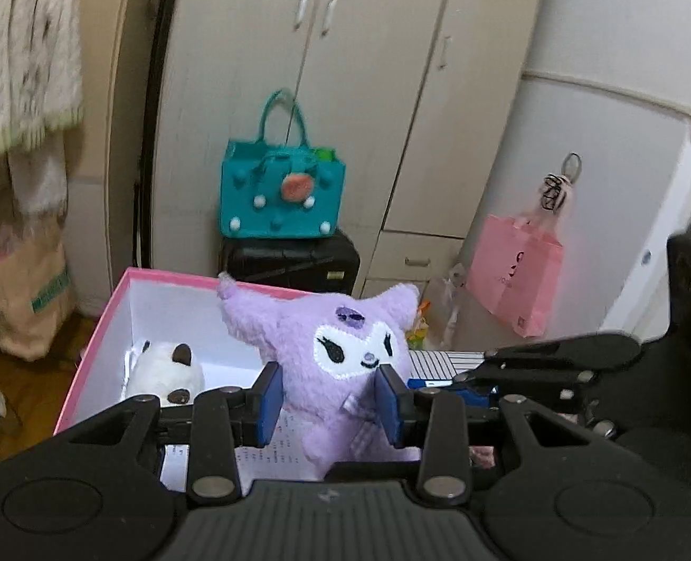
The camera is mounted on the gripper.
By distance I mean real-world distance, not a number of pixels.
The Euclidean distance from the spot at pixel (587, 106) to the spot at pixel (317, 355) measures 113.0 cm.
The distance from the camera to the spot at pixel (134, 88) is 100.8 cm.
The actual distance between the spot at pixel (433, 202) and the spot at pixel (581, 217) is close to 51.4 cm.
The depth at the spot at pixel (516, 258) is 106.2 cm.
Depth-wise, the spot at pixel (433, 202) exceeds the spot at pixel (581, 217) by 37.7 cm.
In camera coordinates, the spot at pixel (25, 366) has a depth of 97.6 cm.
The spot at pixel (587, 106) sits 88.1 cm from the camera.
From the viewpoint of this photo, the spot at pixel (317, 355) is 16.1 cm away.
